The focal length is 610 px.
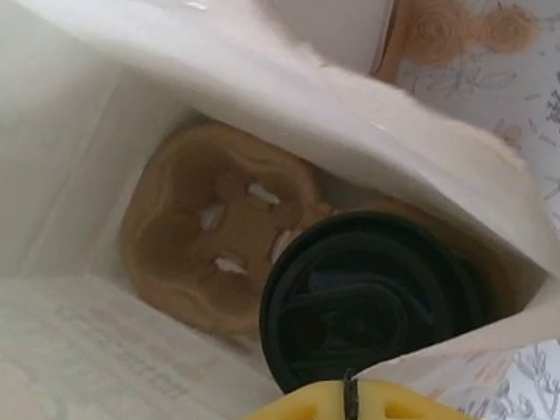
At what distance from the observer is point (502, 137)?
1.117 ft

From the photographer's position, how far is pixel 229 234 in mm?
347

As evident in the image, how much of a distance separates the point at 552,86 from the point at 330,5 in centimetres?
13.5

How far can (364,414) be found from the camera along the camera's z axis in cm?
7.9

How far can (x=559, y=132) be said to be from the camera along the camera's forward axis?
330 mm

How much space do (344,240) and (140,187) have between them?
0.14 meters

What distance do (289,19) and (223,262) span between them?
14.1cm

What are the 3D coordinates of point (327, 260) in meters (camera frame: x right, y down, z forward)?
(0.019, 0.020, 0.241)

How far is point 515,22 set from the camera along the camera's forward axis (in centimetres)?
34.2

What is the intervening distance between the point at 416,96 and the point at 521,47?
2.63 inches

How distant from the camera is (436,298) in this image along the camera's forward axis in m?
0.22

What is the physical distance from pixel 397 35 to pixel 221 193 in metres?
0.13

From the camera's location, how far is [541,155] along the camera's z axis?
33.2 cm

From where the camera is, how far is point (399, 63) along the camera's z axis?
14.07 inches

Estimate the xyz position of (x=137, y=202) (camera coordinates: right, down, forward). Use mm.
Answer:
(-73, -4, 326)

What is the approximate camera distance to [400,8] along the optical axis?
331 millimetres

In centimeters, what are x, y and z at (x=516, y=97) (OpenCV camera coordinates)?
(13.6, -6.5, 33.9)

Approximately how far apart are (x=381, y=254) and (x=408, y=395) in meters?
0.15
